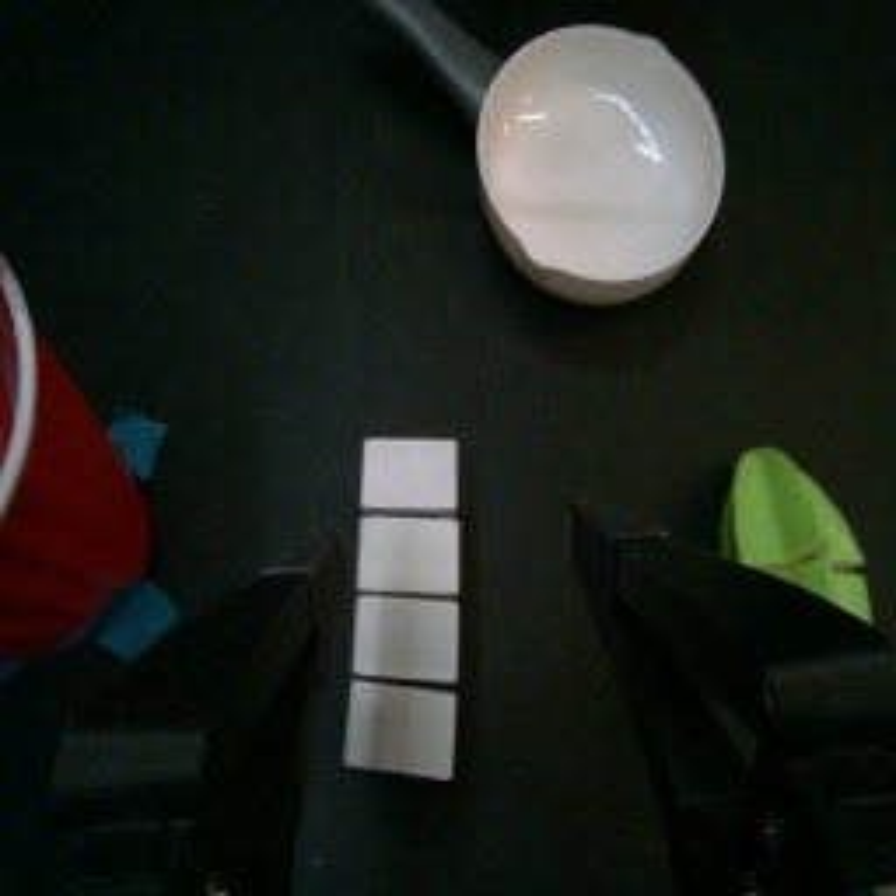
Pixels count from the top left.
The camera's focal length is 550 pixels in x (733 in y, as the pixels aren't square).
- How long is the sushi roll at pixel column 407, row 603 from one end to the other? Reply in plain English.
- It comes to about 0.036 meters.
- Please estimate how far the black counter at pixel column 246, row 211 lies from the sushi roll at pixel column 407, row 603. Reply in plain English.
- ~0.174 meters
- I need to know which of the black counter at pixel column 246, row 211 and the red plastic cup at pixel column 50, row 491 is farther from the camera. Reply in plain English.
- The black counter is more distant.
